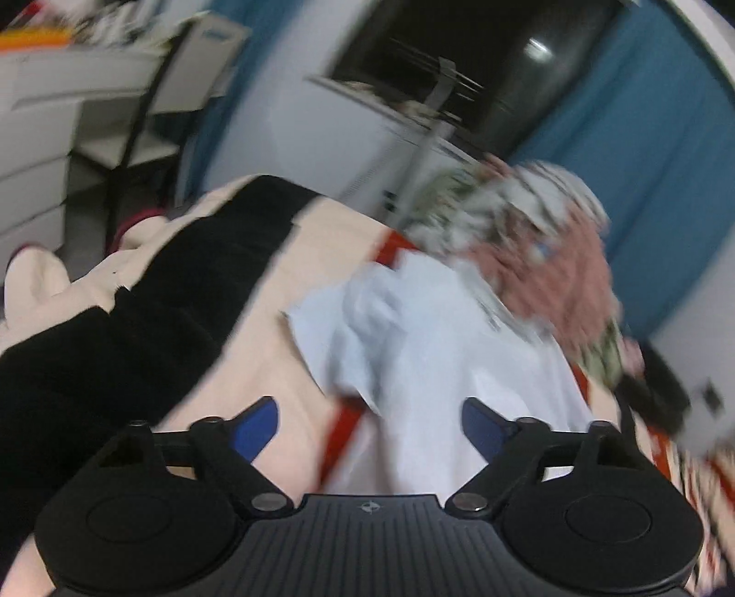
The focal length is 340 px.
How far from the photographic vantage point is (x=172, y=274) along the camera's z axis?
21.6 cm

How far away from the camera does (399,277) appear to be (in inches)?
14.77

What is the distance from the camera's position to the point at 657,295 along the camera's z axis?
1.441m

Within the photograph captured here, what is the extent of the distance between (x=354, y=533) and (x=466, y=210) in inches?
45.33

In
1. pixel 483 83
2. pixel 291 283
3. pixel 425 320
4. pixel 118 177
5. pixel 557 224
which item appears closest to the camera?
pixel 291 283

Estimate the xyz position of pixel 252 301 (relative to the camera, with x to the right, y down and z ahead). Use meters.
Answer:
(-0.092, -0.015, 0.256)

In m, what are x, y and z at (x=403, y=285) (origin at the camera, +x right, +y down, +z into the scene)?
(0.035, -0.038, 0.370)

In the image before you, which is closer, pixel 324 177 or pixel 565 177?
pixel 565 177

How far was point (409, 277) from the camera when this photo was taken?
0.388 m

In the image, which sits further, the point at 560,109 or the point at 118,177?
the point at 560,109

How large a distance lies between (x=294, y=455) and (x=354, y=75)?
64.94 inches

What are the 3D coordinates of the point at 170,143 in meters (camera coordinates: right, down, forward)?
(-0.764, -0.670, 1.011)

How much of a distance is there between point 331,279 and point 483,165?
1.031 metres

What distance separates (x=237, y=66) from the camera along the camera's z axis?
44.74 inches

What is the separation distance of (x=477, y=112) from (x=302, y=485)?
1681 mm

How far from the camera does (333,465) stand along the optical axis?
0.196 m

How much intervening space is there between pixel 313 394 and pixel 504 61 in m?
1.726

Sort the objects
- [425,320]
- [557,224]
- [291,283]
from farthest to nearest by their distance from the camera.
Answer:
[557,224], [425,320], [291,283]

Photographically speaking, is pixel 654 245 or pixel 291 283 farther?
pixel 654 245

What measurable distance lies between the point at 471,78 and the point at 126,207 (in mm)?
1747

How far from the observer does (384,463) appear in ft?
0.692

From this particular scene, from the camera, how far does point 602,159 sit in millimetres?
1178

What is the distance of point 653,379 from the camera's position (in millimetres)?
1353
